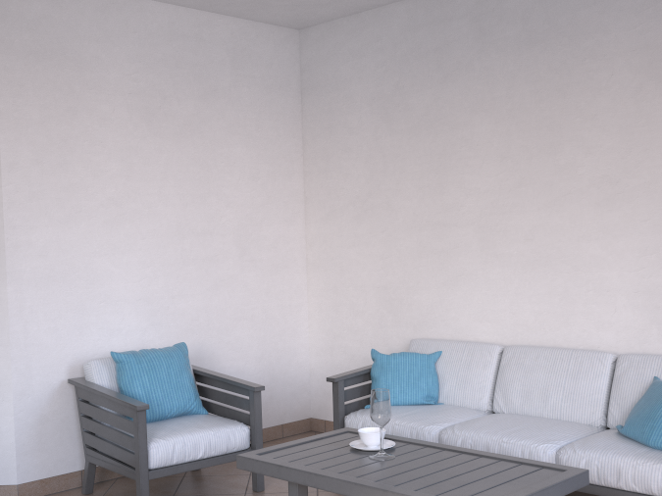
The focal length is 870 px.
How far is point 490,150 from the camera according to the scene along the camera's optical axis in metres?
5.22

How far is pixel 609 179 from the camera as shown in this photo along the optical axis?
15.5ft

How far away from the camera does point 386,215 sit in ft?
19.0

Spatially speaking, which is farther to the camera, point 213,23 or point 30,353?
point 213,23

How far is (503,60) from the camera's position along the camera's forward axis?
515 cm

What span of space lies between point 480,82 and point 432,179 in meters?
0.65

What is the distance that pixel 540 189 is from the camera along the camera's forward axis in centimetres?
500

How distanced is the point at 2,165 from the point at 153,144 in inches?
39.5

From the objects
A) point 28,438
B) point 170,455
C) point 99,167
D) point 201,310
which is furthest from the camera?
point 201,310

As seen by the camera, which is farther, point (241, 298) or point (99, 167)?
point (241, 298)

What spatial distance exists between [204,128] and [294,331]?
5.19 ft

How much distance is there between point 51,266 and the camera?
4.85 meters

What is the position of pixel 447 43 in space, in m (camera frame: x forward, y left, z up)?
(5.42, -0.71, 1.24)

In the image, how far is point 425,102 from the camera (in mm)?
5543

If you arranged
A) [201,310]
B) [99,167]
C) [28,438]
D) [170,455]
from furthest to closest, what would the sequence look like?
[201,310], [99,167], [28,438], [170,455]

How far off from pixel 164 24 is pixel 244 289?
1784 millimetres

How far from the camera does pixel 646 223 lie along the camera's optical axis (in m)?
4.58

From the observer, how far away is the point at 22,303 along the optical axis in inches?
186

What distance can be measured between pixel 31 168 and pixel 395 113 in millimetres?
2313

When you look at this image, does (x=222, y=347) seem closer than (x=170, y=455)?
No

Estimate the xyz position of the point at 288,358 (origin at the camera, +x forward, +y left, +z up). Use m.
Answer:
(6.17, 0.30, -0.79)

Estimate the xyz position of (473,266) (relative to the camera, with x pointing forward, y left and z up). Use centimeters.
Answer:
(532, -86, -11)

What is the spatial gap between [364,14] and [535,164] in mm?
1665
